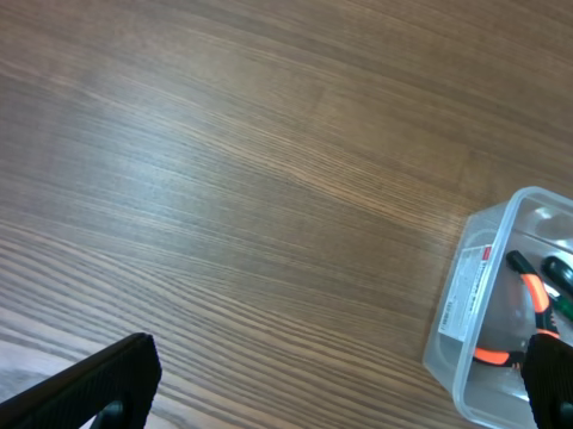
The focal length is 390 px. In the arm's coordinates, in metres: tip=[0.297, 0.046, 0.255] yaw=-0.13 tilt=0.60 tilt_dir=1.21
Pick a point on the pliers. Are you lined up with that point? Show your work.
Pliers: pixel (506, 359)
Going straight down, the gripper lands at: (297, 287)
Offset right in the picture ≈ 0.201 m
Offset up in the picture ≈ -0.066 m
Picture right, in the arm's axes = (cos(yaw), sin(yaw)) = (cos(-0.13), sin(-0.13)) = (0.992, -0.130)
Picture up, in the arm's axes = (-sin(yaw), cos(yaw)) = (0.130, 0.992)
Move = offset right × picture right + offset up × picture up = 0.201 × (0.992, -0.130) + (-0.066) × (0.130, 0.992) = (0.191, -0.092) m
Goal = tip + move = (0.297, 0.046) + (0.191, -0.092) = (0.488, -0.046) m
Length of the move = √(0.191² + (-0.092)²) = 0.212 m
Lined up (within 0.02 m)? 0.212 ≥ 0.02, so no
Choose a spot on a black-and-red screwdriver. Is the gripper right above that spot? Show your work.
Black-and-red screwdriver: pixel (554, 267)
Going straight down, the gripper lands at: (297, 287)
Offset right in the picture ≈ 0.252 m
Offset up in the picture ≈ 0.022 m
Picture right, in the arm's axes = (cos(yaw), sin(yaw)) = (cos(-0.13), sin(-0.13)) = (0.992, -0.130)
Picture up, in the arm's axes = (-sin(yaw), cos(yaw)) = (0.130, 0.992)
Move = offset right × picture right + offset up × picture up = 0.252 × (0.992, -0.130) + 0.022 × (0.130, 0.992) = (0.253, -0.011) m
Goal = tip + move = (0.297, 0.046) + (0.253, -0.011) = (0.550, 0.035) m
Length of the move = √(0.253² + (-0.011)²) = 0.253 m
Lined up (within 0.02 m)? 0.253 ≥ 0.02, so no
